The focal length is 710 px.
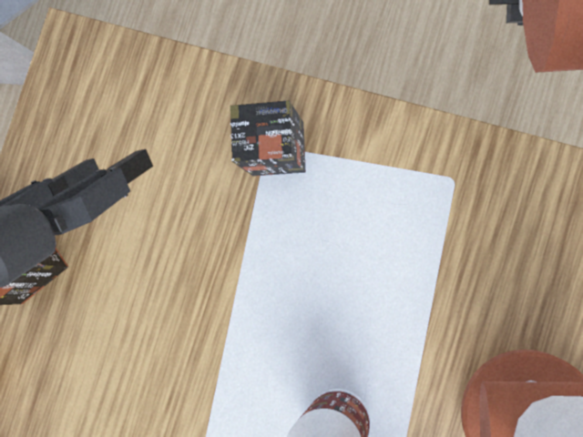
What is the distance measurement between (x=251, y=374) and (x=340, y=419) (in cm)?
18.5

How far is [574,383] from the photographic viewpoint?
1.925 ft

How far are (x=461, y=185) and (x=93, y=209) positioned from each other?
0.43 meters

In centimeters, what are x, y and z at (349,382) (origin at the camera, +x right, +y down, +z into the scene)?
(6.2, 17.5, 75.4)

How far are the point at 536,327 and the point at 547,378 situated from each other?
0.193 ft

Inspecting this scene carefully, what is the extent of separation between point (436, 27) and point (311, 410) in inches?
39.88

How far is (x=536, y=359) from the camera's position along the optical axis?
0.69 metres

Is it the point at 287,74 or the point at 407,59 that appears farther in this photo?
the point at 407,59

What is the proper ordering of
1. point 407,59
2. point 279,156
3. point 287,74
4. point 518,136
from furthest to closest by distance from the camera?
point 407,59
point 287,74
point 518,136
point 279,156

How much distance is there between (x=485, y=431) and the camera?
60.0 centimetres

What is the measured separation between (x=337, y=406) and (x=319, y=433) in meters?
0.07

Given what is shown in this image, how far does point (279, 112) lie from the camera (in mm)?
695

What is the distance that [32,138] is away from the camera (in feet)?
2.77

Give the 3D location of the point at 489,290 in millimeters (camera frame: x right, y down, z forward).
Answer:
(207, 76, 739)

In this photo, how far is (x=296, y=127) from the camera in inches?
28.82

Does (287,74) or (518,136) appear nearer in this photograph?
(518,136)

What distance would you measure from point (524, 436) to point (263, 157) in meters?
0.35

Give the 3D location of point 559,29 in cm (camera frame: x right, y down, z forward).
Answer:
(11.2, -7.9, 29.4)

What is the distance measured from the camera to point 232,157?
2.293 feet

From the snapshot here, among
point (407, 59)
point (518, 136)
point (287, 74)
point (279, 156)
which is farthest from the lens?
point (407, 59)

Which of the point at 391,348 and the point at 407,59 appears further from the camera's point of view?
the point at 407,59

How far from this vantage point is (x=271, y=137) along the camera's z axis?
27.33 inches

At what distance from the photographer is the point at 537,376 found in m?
0.69
